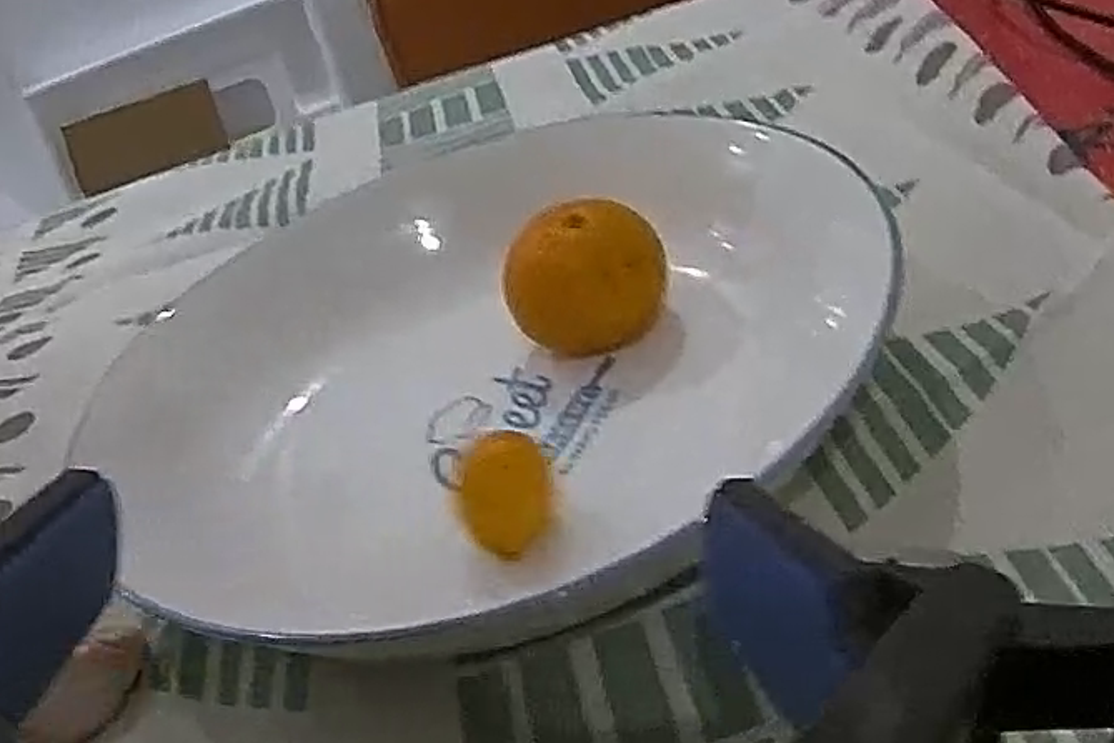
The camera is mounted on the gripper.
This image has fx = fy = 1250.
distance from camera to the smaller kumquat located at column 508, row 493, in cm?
25.8 centimetres or so.
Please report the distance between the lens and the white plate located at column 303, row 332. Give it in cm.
The depth is 36.3 centimetres.
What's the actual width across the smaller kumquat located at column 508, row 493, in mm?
Maybe 23 millimetres.
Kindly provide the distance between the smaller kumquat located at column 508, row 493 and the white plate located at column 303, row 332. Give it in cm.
I'd say 12.0 centimetres.
